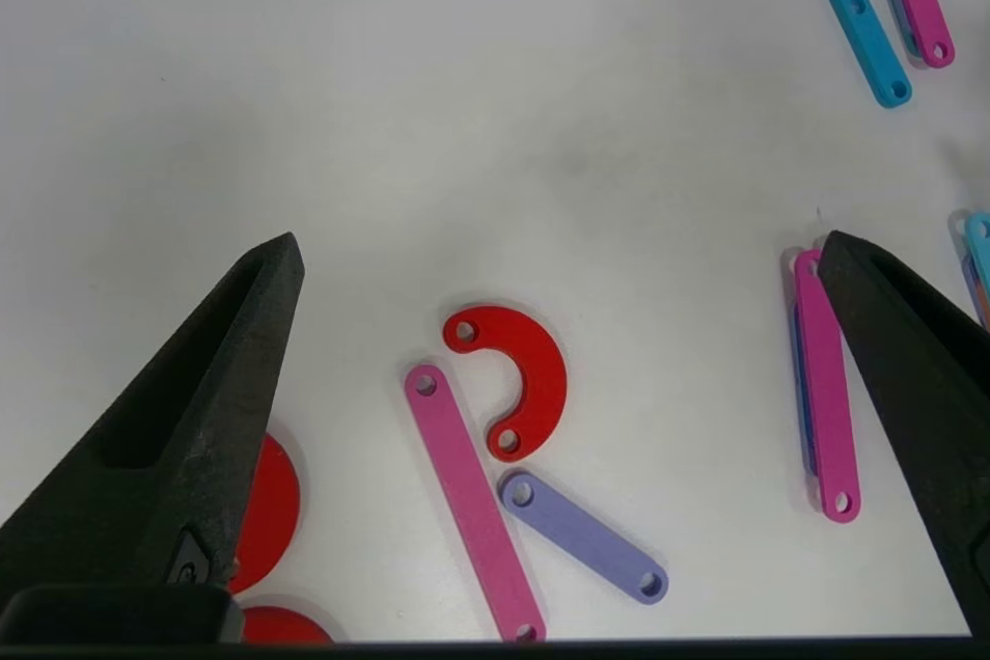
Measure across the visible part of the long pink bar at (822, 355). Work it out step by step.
True size: about 13.1 cm
Edge pixels: (809, 250), (843, 522)
Size in the image = sqrt((843 - 809)^2 + (522 - 250)^2) = 274 px
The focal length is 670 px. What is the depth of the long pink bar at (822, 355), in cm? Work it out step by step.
Depth = focal length * true size / size in the image = 670 * 13.1 / 274 = 32.0 cm
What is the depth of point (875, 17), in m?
0.36
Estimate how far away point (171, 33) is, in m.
0.29
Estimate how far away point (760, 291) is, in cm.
33.2
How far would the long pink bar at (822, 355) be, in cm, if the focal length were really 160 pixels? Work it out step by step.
Depth = focal length * true size / size in the image = 160 * 13.1 / 274 = 7.6 cm
